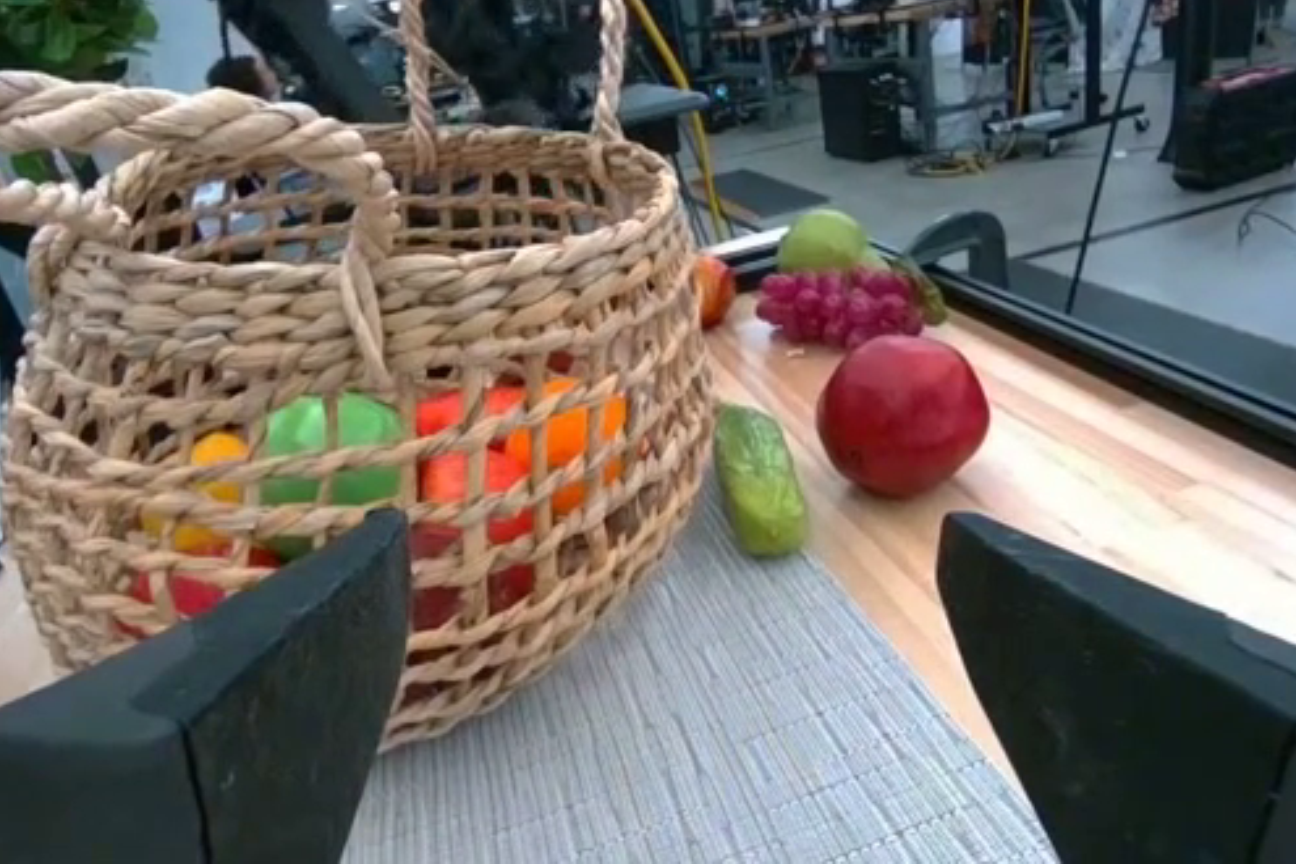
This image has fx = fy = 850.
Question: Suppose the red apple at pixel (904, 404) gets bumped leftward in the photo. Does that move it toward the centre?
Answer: Yes.

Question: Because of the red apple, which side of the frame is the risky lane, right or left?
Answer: Right.

